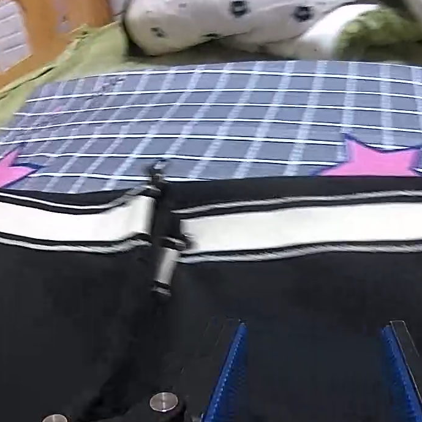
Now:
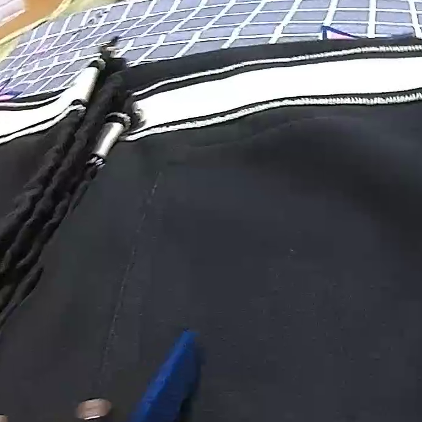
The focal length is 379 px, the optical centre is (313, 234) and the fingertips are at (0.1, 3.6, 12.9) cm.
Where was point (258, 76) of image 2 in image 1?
[302, 213]
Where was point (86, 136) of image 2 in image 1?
[143, 259]
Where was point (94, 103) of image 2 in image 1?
[153, 234]
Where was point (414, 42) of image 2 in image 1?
out of view
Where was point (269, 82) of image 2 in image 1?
[313, 222]
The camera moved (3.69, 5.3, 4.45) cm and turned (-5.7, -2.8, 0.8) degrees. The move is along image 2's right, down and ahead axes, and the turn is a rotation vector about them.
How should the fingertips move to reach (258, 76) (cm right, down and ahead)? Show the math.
Same point in image 1: (302, 213)
Lens distortion: too large to triangulate
Estimated depth: about 20.6 cm
Right of the camera: about -3.3 cm
Down from the camera: about -9.3 cm
From the fingertips = (right, down, depth) - fingertips = (-3.3, -9.3, 20.6) - (0.1, 3.6, 12.9) = (-3.4, -12.9, 7.7) cm
Between the fingers? no
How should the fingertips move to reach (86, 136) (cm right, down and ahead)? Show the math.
Same point in image 1: (143, 259)
Lens distortion: too large to triangulate
Estimated depth: about 17.2 cm
Right of the camera: about -12.2 cm
Down from the camera: about -5.3 cm
From the fingertips = (right, down, depth) - fingertips = (-12.2, -5.3, 17.2) - (0.1, 3.6, 12.9) = (-12.3, -8.9, 4.3) cm
Between the fingers? no
